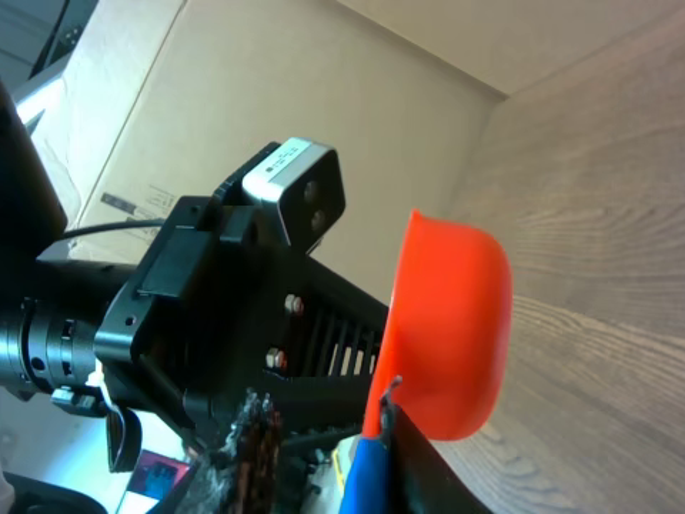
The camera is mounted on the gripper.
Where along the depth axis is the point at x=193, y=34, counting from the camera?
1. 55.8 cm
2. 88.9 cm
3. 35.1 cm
2.
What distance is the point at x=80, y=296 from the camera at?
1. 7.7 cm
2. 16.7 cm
2.
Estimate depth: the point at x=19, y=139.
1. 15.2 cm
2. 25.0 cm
1.
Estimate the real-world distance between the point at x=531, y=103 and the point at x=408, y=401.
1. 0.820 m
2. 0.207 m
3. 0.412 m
1.
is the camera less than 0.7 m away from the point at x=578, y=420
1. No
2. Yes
2.
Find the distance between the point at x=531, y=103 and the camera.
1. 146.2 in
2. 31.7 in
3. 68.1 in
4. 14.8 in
2.
